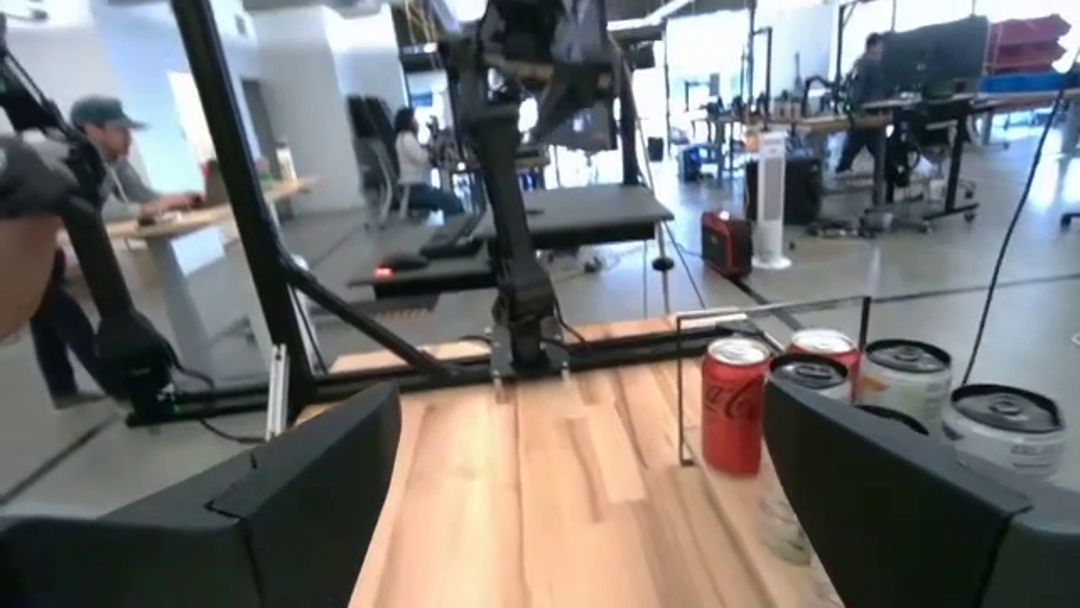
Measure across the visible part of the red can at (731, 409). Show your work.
True span ≈ 12.8 cm
Opposite edges: (725, 472), (738, 338)
Apparent span = √((738 - 725)² + (472 - 338)²) = 135 px
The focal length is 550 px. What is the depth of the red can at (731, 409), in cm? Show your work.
Depth = focal length × true span / apparent span = 550 × 12.8 / 135 = 52.1 cm
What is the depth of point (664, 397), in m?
0.767
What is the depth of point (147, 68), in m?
3.839
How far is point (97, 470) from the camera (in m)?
1.976
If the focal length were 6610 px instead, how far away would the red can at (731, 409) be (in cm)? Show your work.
Depth = focal length × true span / apparent span = 6610 × 12.8 / 135 = 626.7 cm
